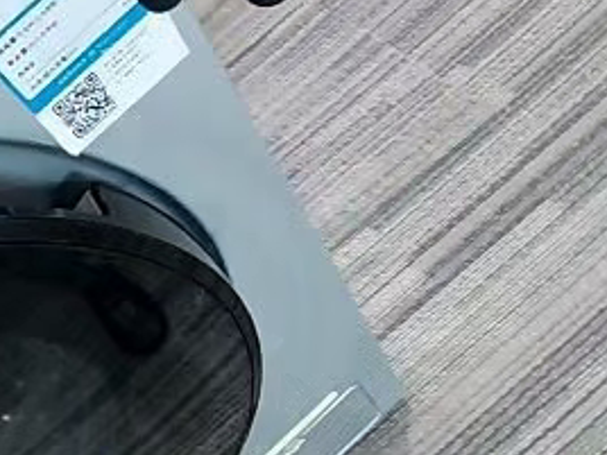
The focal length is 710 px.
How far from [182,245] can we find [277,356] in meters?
0.19

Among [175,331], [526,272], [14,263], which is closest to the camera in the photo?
[14,263]

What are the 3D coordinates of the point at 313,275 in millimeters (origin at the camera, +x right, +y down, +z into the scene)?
(5, 29, 463)

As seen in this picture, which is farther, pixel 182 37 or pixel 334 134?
pixel 334 134

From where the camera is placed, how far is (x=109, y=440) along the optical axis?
407 millimetres

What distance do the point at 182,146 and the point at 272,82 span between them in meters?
0.59

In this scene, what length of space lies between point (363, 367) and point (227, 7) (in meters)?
0.58

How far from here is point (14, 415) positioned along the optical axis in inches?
13.97

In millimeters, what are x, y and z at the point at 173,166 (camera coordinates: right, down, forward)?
(-58, -28, 327)

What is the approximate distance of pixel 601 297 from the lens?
712 mm

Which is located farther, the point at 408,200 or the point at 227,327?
the point at 408,200

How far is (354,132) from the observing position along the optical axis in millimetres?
839

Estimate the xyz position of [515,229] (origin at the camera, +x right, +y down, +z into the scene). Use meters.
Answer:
(0.189, -0.001, 0.753)

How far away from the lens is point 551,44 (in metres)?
0.84

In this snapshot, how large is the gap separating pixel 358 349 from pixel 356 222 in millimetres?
247

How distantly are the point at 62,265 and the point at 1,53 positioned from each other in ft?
0.32

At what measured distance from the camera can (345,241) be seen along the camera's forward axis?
30.74 inches

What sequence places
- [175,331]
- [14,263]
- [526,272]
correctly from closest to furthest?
1. [14,263]
2. [175,331]
3. [526,272]

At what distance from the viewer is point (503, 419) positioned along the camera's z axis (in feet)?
2.24

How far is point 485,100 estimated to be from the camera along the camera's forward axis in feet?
2.69

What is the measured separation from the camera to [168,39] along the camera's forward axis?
28.5 cm

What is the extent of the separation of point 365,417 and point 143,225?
1.294ft

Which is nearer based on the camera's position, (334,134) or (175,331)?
(175,331)
